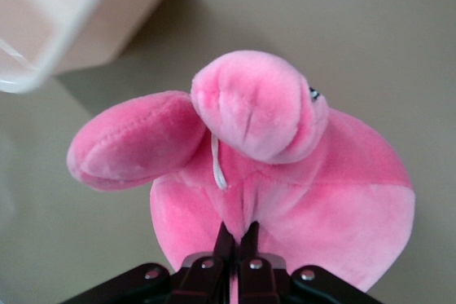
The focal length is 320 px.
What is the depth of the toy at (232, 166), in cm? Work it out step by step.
True span ≈ 15.1 cm
Edge pixels: (144, 97), (376, 280)
Apparent span = √((376 − 144)² + (280 − 97)²) = 295 px
Depth = focal length × true span ÷ apparent span = 320 × 15.1 ÷ 295 = 16.4 cm
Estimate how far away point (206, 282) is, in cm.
10.7
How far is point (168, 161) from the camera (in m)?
0.16
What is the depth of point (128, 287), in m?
0.10
